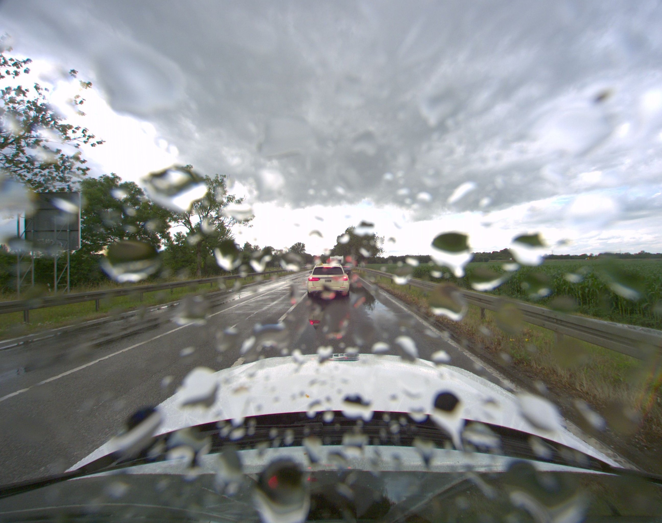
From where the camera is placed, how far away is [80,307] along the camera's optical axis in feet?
31.5

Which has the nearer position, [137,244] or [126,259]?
[126,259]

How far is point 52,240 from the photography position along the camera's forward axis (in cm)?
1161

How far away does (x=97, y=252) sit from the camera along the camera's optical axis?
26.2 meters

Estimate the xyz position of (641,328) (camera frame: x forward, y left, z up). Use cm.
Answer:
(760, -940, -208)

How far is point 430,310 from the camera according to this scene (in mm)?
7091

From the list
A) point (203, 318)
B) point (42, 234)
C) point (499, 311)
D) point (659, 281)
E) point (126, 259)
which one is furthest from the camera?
point (126, 259)

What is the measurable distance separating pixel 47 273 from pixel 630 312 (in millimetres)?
40576

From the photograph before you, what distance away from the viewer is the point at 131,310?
29.9ft

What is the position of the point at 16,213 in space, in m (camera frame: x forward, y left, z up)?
(12.82, 16.52, 2.40)

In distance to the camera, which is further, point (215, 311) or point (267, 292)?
point (267, 292)

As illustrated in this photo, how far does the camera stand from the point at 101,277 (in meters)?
26.8

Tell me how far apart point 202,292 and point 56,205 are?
7.44m

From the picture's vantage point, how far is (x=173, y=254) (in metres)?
46.7

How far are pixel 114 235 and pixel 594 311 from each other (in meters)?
37.4

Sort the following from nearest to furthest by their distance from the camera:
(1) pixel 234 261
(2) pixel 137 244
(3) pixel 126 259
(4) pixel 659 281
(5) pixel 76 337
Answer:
1. (5) pixel 76 337
2. (4) pixel 659 281
3. (3) pixel 126 259
4. (2) pixel 137 244
5. (1) pixel 234 261

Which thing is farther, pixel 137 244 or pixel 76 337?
pixel 137 244

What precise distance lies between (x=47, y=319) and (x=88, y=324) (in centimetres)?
260

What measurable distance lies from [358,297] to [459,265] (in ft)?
62.9

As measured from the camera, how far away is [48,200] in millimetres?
11330

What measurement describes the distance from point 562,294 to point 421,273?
21004 millimetres

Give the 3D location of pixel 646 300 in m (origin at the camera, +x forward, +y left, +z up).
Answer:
(8.51, -10.67, -1.39)

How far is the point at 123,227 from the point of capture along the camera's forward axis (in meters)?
29.6
